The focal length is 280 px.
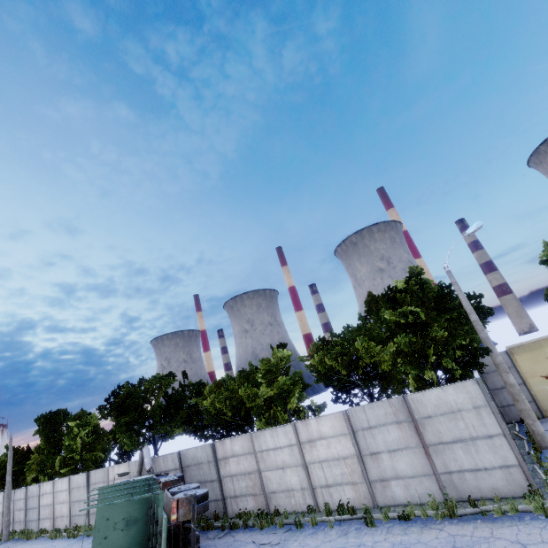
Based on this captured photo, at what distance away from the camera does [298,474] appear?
522 inches

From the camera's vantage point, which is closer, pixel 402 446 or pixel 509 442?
pixel 509 442

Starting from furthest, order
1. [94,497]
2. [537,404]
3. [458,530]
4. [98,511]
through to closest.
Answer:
1. [94,497]
2. [537,404]
3. [98,511]
4. [458,530]

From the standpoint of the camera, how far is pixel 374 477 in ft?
38.1

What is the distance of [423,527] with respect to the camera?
9.20 metres

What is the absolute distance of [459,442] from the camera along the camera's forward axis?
33.6 ft

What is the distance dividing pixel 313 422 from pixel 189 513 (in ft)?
20.1

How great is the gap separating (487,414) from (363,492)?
19.4 feet

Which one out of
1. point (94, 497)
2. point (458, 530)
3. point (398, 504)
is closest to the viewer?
point (458, 530)

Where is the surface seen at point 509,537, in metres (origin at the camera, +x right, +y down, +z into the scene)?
(6.50, 7.33, 7.60)

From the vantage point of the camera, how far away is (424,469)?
1072 cm

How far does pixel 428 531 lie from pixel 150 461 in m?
15.8

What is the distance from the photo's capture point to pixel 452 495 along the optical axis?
10074 millimetres

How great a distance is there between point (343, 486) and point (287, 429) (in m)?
3.34

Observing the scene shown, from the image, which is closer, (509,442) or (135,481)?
(509,442)

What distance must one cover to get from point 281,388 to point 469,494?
9324 millimetres

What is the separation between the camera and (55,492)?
24.7 meters

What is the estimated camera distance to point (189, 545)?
32.1 feet

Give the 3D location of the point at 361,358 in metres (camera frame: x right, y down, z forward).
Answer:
(5.02, 4.92, 16.03)

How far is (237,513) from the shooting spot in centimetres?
1466

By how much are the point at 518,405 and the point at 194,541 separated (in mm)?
14383

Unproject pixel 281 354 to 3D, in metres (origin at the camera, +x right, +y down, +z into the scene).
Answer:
(0.51, 5.10, 17.39)

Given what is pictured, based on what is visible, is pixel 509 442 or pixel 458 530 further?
pixel 509 442
